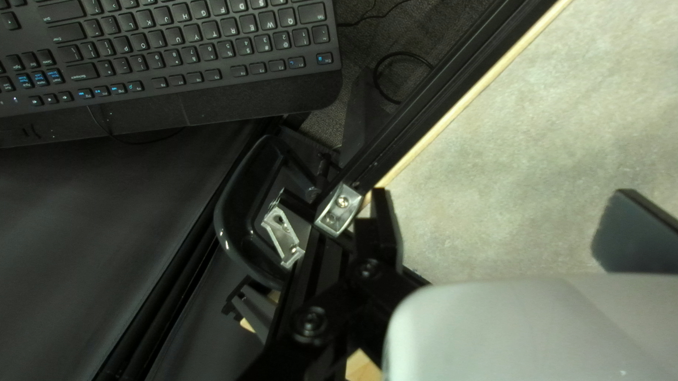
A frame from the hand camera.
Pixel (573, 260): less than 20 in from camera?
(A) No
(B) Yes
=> (B)
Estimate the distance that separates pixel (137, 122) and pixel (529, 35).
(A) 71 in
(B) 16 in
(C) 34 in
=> (B)
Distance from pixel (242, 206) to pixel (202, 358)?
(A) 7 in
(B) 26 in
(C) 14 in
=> (C)
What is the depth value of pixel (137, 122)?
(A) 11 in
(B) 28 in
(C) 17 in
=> (C)
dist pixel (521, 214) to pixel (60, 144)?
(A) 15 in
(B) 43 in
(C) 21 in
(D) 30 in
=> (D)
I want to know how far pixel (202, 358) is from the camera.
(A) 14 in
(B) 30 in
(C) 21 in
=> (C)
